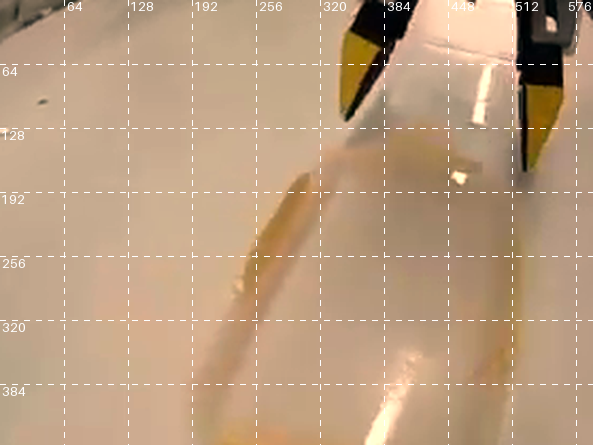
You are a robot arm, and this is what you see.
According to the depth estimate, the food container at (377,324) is 17.2 cm from the camera.
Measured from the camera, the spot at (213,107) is 32.9 cm away.
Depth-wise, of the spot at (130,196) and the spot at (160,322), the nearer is the spot at (160,322).
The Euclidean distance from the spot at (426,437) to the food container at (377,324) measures 5.0 cm.
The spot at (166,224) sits 23.3 cm from the camera.
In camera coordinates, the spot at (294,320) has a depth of 17.8 cm.
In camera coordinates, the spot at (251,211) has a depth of 23.2 cm.
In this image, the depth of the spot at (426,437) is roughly 13.5 cm.
